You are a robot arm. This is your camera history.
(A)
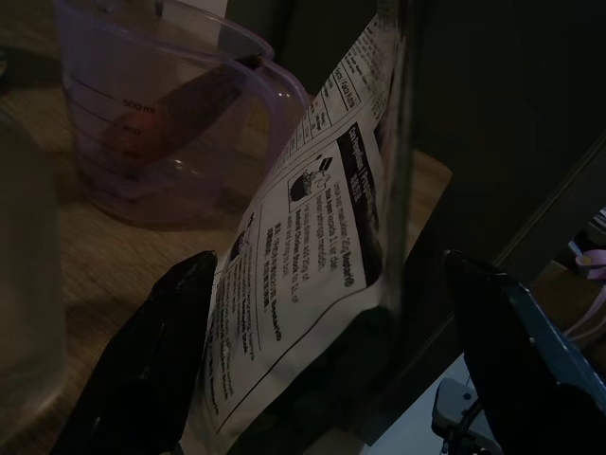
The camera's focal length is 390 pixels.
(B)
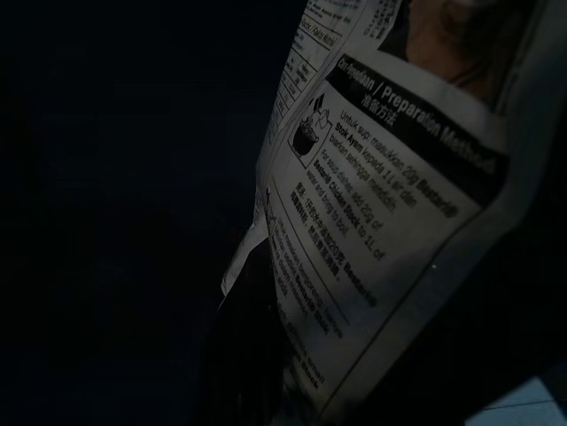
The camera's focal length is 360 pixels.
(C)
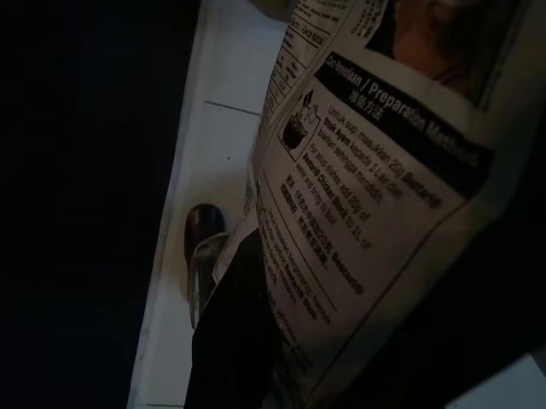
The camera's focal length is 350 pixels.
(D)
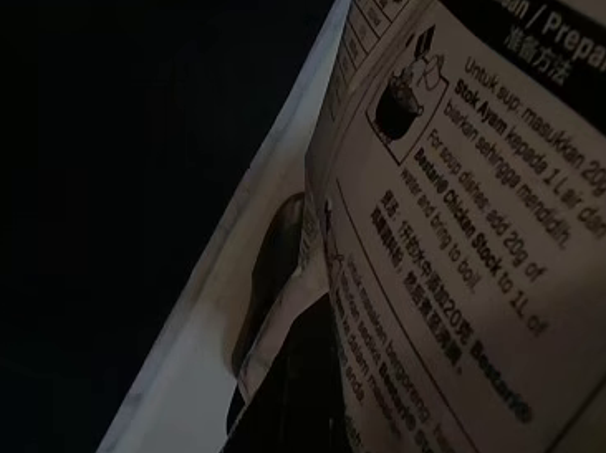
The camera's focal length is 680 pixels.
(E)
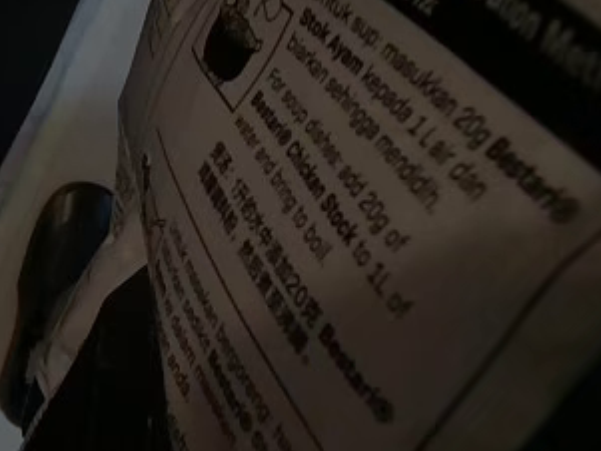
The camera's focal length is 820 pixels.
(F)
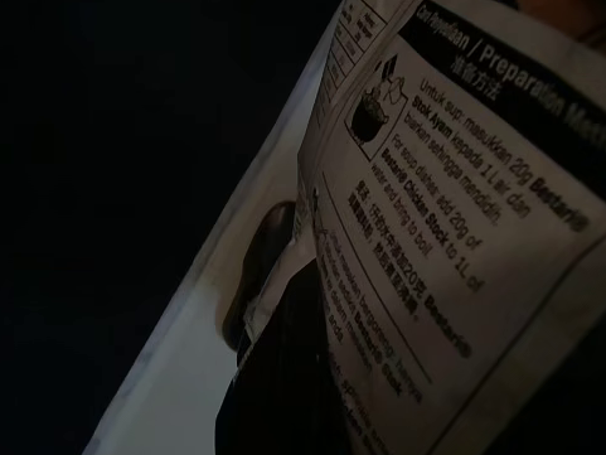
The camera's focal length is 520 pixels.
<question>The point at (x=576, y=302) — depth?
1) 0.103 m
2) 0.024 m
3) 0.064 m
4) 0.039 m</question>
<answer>3) 0.064 m</answer>
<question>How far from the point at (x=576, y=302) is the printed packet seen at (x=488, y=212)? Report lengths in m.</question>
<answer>0.016 m</answer>
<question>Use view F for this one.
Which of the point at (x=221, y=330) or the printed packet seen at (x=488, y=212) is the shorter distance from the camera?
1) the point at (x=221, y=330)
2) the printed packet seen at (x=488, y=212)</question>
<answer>2) the printed packet seen at (x=488, y=212)</answer>
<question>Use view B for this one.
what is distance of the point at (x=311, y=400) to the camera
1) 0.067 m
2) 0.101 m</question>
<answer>1) 0.067 m</answer>
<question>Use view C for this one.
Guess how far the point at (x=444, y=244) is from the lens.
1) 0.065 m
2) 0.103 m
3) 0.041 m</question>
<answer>1) 0.065 m</answer>
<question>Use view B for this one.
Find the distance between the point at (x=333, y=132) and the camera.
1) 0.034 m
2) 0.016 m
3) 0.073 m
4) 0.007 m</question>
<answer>3) 0.073 m</answer>
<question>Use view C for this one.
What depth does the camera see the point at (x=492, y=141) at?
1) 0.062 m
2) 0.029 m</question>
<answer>1) 0.062 m</answer>
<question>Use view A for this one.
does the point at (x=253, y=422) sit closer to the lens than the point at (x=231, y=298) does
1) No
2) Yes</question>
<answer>2) Yes</answer>
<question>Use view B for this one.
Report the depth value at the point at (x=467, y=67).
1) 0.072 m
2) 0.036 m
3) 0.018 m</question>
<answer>1) 0.072 m</answer>
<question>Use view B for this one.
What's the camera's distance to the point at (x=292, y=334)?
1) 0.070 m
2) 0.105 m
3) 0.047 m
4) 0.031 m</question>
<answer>1) 0.070 m</answer>
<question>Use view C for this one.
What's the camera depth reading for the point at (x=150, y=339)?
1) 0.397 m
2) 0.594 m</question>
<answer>2) 0.594 m</answer>
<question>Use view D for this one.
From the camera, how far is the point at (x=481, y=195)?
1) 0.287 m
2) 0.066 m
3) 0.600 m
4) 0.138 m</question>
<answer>2) 0.066 m</answer>
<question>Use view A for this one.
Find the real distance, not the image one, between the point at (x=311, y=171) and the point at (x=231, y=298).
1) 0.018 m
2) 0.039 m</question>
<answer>2) 0.039 m</answer>
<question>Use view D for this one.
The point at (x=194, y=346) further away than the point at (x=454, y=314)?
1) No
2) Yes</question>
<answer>2) Yes</answer>
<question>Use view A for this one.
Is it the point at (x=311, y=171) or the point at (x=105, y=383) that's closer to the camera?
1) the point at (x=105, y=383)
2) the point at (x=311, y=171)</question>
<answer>1) the point at (x=105, y=383)</answer>
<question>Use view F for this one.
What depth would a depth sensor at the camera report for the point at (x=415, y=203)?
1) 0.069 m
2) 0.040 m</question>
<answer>1) 0.069 m</answer>
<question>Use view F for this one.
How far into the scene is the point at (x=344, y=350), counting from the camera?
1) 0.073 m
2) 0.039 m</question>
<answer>1) 0.073 m</answer>
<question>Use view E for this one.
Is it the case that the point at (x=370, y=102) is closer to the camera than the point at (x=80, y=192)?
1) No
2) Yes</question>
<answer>2) Yes</answer>
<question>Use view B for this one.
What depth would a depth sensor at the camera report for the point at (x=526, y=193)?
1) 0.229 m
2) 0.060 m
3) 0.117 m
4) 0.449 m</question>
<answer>2) 0.060 m</answer>
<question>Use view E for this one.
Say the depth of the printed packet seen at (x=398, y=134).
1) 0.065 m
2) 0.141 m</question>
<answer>1) 0.065 m</answer>
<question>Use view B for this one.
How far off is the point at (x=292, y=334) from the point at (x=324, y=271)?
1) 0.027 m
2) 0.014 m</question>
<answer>2) 0.014 m</answer>
